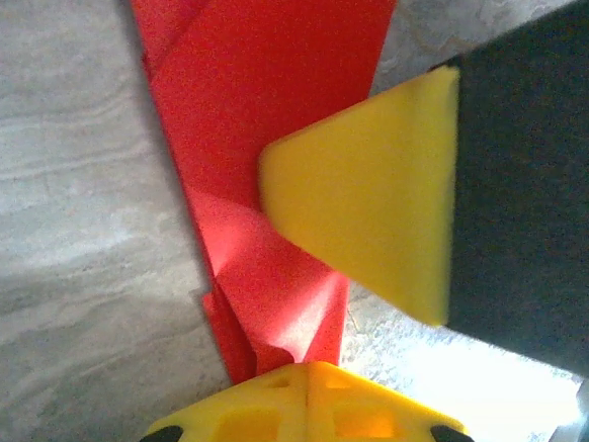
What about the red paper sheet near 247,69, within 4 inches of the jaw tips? yes
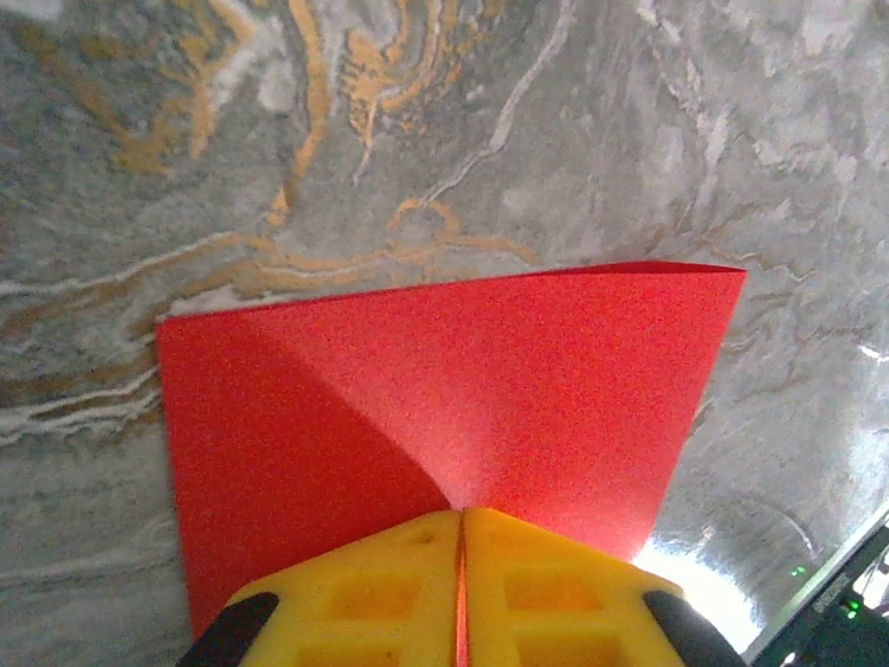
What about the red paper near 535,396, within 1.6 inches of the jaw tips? yes
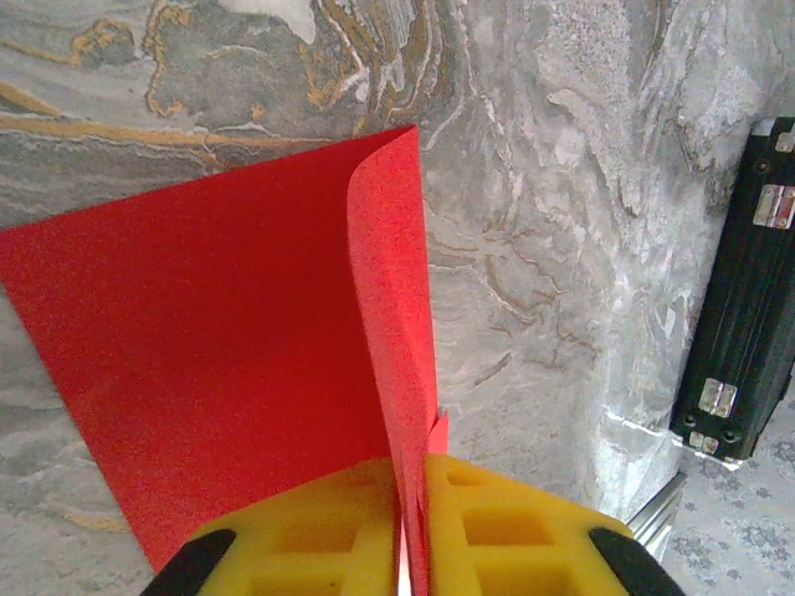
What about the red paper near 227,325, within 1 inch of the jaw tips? no
